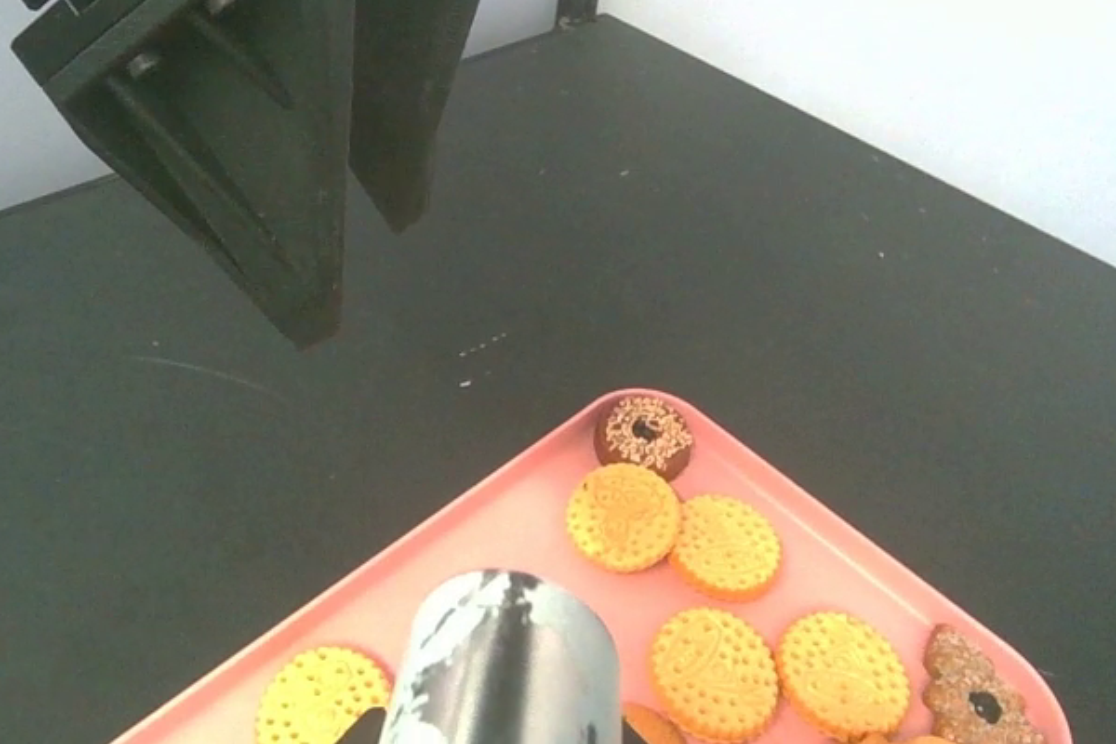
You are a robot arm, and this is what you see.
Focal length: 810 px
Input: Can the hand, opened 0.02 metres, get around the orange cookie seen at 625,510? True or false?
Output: false
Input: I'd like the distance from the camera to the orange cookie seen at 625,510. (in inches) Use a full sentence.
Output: From the viewpoint of this photo, the orange cookie seen at 625,510 is 13.4 inches away.
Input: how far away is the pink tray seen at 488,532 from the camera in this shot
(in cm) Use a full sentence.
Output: Along the camera's viewing axis, the pink tray seen at 488,532 is 34.5 centimetres out.
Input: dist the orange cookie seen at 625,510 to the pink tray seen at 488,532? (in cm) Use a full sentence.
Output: The direct distance between the orange cookie seen at 625,510 and the pink tray seen at 488,532 works out to 5.9 centimetres.
